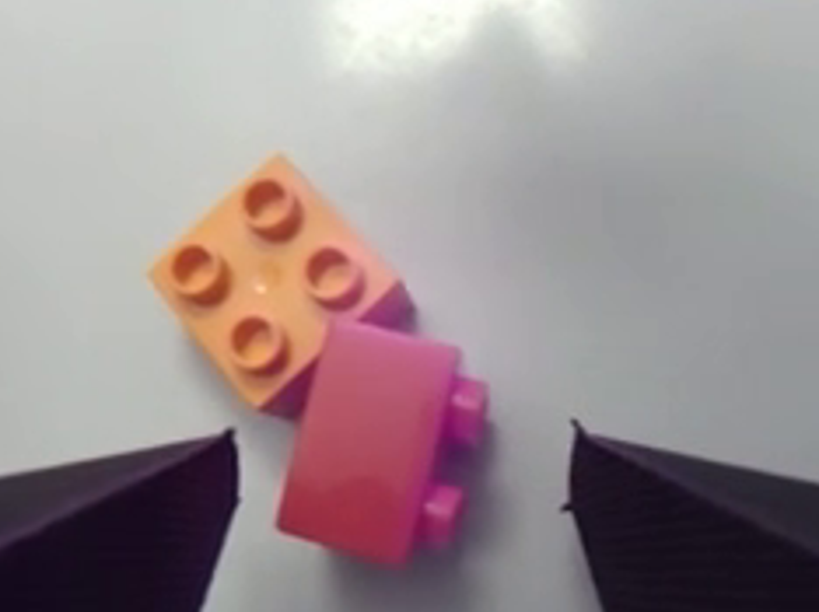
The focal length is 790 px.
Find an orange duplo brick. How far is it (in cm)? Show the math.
Location: (267, 271)
Edge pixels: (206, 351), (349, 227)
Apparent size = sqrt((349 - 206)**2 + (351 - 227)**2) = 189 px
Real size ~ 3.1 cm
Depth = focal length * real size / apparent size = 790 * 3.1 / 189 = 13.0 cm
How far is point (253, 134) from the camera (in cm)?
15.6
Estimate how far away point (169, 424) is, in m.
0.142
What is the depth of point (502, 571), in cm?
12.8
